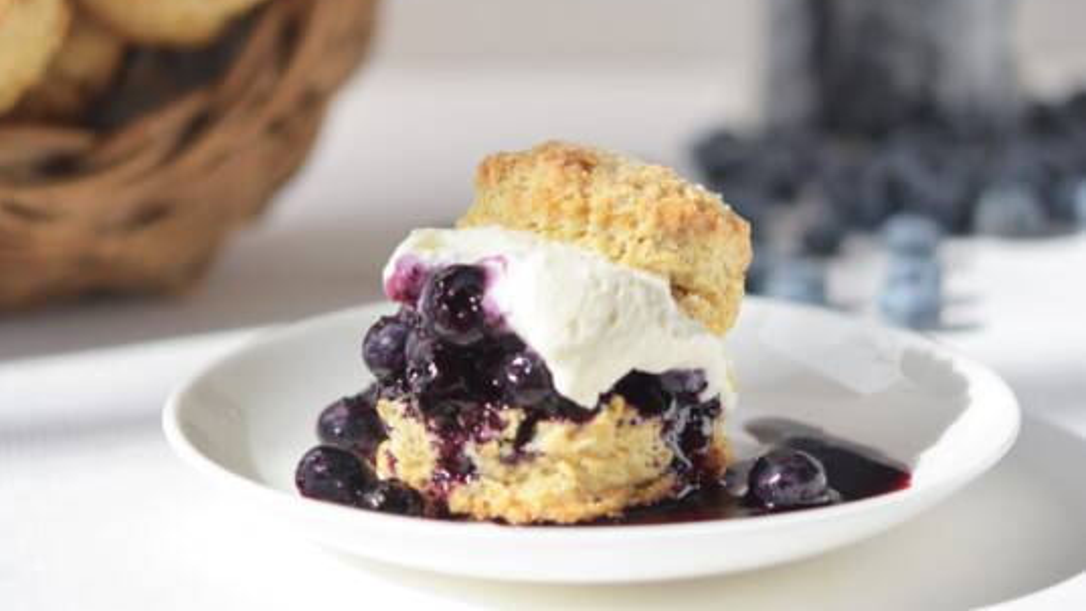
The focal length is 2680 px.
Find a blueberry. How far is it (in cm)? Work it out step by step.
Location: (787, 480)
Endpoints: (749, 478), (826, 484)
Span in the image = √((826 - 749)² + (484 - 478)²) = 77 px
Physical span ≈ 1.5 cm
Distance = focal length · physical span / span in the image = 2680 · 1.5 / 77 = 52.2 cm
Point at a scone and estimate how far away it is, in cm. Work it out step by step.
Location: (549, 346)
Endpoints: (318, 496), (731, 213)
Span in the image = √((731 - 318)² + (496 - 213)²) = 501 px
Physical span ≈ 9.6 cm
Distance = focal length · physical span / span in the image = 2680 · 9.6 / 501 = 51.4 cm
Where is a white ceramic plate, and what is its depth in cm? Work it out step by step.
Location: (771, 379)
Endpoints: (183, 458), (1014, 433)
Span in the image = √((1014 - 183)² + (458 - 433)²) = 831 px
Physical span ≈ 16.9 cm
Distance = focal length · physical span / span in the image = 2680 · 16.9 / 831 = 54.5 cm
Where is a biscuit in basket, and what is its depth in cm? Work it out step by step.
Location: (73, 73)
Endpoints: (37, 120), (108, 29)
Span in the image = √((108 - 37)² + (120 - 29)²) = 115 px
Physical span ≈ 2.9 cm
Distance = focal length · physical span / span in the image = 2680 · 2.9 / 115 = 67.6 cm
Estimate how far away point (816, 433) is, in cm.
55.6
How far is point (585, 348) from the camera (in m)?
0.499
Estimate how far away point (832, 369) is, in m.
0.585
